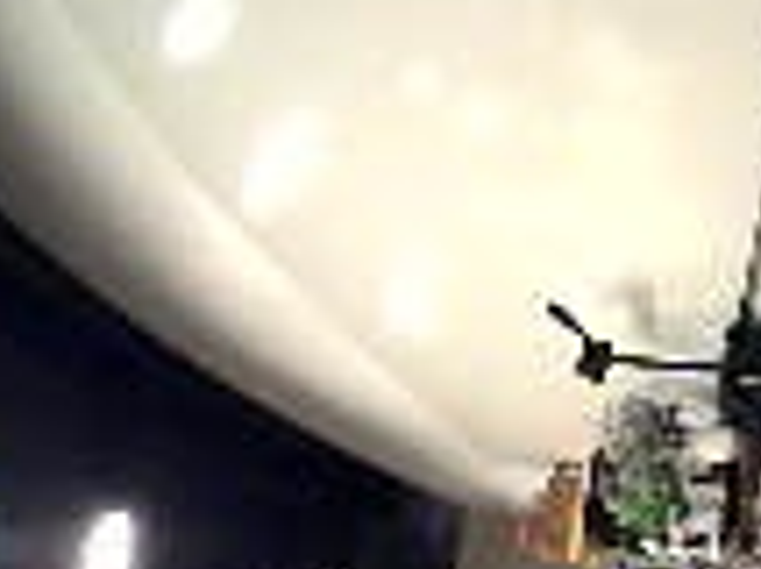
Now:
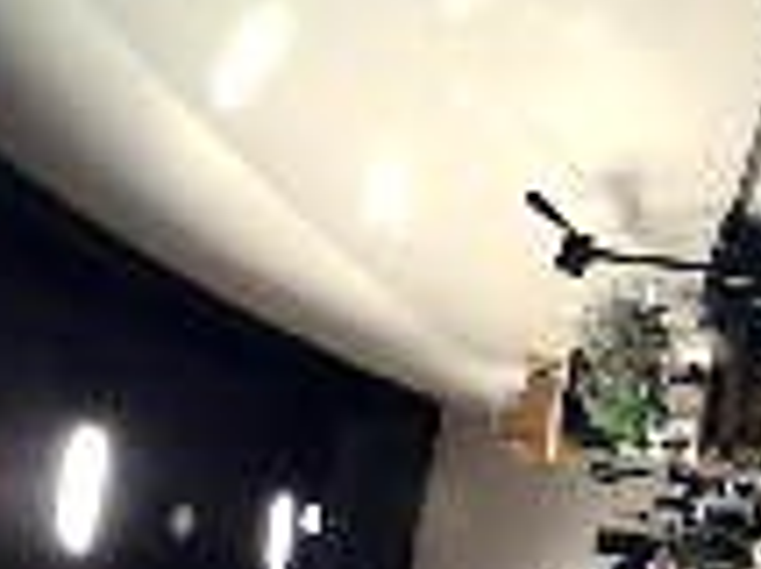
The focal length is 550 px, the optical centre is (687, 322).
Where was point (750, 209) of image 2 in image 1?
[755, 313]
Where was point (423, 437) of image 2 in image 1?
[445, 546]
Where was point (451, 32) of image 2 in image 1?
[476, 158]
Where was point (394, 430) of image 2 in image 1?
[417, 536]
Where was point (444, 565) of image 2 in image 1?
out of view
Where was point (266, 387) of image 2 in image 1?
[289, 489]
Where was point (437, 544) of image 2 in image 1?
out of view
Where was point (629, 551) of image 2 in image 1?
out of view
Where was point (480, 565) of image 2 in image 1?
out of view
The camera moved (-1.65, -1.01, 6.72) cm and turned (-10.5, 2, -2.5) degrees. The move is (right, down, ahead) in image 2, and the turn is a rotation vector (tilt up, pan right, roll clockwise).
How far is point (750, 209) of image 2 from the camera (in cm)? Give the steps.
Match in image 1: (755, 313)
Lens distortion: small
Without the rotation = (755, 313) rotated by (10.5, -2, 2.5) degrees = (739, 214)
Disparity in x = 739 − 750 = -11 px
Pixels from centre = 739 − 687 = 52 px
Depth = (focal length × move right − pixels from centre × move ahead) ÷ disparity = (550 × (-1.65) − 52 × 6.72) ÷ (-11) = (-907.5 − 349.44) ÷ (-11) = -1256.94 ÷ (-11) = 114.3 cm
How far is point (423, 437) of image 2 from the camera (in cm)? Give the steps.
Match in image 1: (445, 546)
Lens distortion: too large to triangulate
Estimated depth ≈ 656.2 cm
